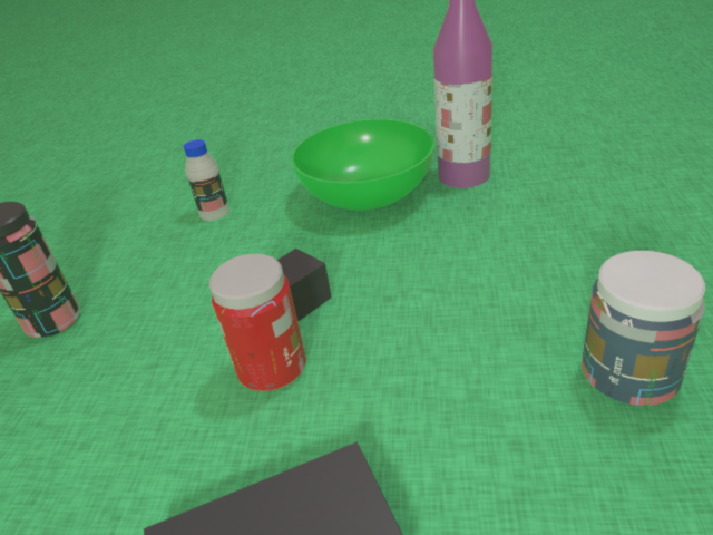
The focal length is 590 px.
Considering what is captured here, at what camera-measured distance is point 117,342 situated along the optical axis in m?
0.65

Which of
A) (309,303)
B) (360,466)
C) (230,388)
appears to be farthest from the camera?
(309,303)

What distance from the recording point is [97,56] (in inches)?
66.50

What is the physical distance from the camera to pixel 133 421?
55.8 cm

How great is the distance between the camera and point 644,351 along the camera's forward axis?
0.46 metres

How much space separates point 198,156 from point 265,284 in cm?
36.2

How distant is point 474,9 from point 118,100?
0.93 m

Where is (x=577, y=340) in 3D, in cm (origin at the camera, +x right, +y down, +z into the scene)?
(21.6, 7.1, 57.4)

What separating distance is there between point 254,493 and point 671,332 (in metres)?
0.34

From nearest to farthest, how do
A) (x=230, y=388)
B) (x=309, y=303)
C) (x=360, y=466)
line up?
(x=360, y=466), (x=230, y=388), (x=309, y=303)

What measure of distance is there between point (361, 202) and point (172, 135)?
0.54 m

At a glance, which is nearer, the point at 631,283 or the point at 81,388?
the point at 631,283

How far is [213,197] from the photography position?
0.83m

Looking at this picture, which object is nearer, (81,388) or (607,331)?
(607,331)

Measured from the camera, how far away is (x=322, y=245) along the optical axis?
0.76 metres

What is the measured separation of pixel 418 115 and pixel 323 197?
0.37 m

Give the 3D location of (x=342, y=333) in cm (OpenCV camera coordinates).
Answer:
(-1.5, 7.0, 62.2)

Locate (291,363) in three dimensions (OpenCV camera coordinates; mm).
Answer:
(-62, 91, 556)

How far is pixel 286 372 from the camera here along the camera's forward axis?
55.7 cm

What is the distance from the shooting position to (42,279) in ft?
2.09

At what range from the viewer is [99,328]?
0.68 metres

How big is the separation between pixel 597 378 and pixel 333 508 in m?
0.25
